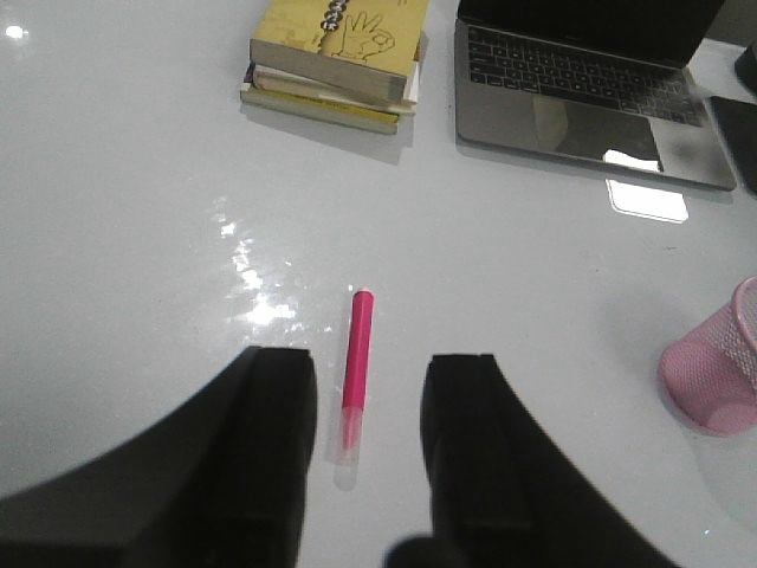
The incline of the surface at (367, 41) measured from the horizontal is 3°.
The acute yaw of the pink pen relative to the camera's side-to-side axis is 87°.
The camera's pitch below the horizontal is 55°.
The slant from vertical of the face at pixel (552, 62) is 90°.
